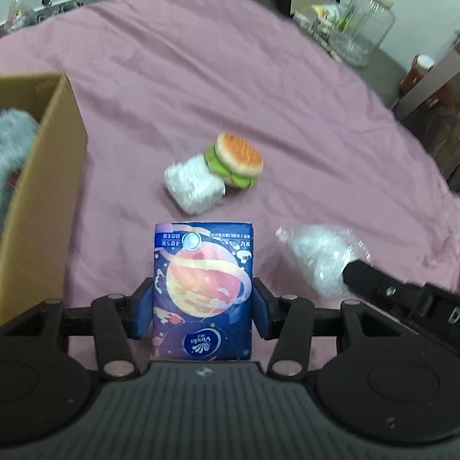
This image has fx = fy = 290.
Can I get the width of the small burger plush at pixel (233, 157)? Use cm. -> Around 4.5 cm across.
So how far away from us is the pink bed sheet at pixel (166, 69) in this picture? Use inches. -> Close to 12.5 in.
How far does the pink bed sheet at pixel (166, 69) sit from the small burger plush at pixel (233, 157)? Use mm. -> Roughly 174 mm in a straight line.
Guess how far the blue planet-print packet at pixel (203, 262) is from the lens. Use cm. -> It's about 13.0 cm away.
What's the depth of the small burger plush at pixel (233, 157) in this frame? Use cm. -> 22.7 cm, roughly.
